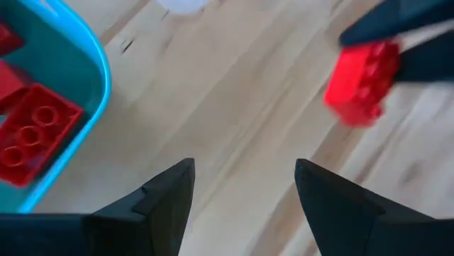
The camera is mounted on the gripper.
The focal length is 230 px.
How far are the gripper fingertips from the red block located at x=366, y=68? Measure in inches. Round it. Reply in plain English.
I estimate 5 inches.
